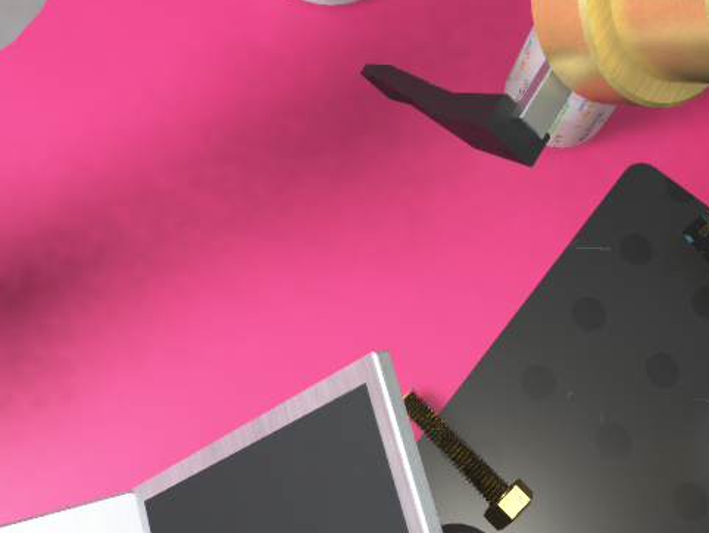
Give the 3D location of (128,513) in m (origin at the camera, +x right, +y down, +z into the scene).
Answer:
(-0.116, 0.127, 0.503)

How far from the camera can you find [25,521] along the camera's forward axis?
49.7 centimetres

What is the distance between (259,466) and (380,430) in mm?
83

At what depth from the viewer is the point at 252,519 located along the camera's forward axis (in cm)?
41.6

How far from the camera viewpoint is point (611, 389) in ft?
1.842

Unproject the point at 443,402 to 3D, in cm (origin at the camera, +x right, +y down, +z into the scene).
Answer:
(5.0, 7.7, 55.0)

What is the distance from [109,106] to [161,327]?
5.56 inches

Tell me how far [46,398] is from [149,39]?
0.748 feet

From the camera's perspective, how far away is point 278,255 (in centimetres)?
56.8

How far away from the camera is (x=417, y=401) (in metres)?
0.532

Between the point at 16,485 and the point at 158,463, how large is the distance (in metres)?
0.073

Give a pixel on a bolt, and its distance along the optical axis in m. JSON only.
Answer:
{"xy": [472, 467], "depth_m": 0.521}

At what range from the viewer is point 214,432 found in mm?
532

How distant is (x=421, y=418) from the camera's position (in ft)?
1.730

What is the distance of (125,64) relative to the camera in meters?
0.598
